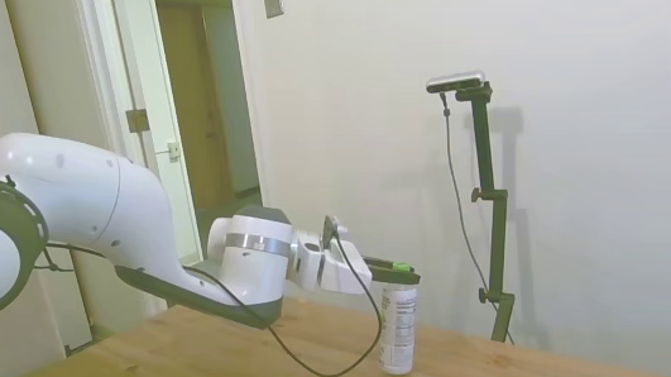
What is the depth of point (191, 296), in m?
0.63
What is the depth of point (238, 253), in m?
0.70
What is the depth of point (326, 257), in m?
0.76
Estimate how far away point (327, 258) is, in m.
0.75
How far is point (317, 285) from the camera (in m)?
0.77
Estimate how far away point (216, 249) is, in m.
0.78
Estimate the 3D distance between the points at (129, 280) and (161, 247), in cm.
5.4
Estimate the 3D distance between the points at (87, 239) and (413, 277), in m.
0.52
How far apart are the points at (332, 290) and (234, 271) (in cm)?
15.5
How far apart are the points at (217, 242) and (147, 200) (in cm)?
21.8
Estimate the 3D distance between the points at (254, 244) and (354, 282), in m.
0.16
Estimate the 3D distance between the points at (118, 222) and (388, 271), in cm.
44.8
